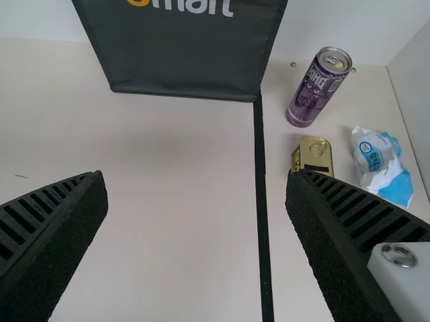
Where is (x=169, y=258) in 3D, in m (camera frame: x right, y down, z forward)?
(-0.071, 0.150, 0.402)

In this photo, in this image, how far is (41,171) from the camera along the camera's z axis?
1.462ft

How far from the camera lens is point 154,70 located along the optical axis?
477 mm

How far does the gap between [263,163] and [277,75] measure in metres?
0.221

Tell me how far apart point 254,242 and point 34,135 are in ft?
1.416

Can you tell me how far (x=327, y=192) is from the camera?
0.094 meters

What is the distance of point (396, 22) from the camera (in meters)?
0.523

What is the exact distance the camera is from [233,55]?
44.2 centimetres

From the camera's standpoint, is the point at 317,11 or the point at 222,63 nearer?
the point at 222,63

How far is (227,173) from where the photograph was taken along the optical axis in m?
0.469

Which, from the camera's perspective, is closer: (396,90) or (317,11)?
(317,11)

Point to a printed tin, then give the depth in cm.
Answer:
(314, 155), 44.7 cm

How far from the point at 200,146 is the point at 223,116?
8.1 centimetres

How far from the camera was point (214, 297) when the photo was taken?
0.384 meters

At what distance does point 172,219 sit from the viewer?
42.8 centimetres

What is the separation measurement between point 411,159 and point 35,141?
0.710 m

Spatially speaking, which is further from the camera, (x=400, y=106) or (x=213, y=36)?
(x=400, y=106)

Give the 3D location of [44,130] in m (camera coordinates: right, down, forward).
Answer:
(-0.313, -0.056, 0.479)
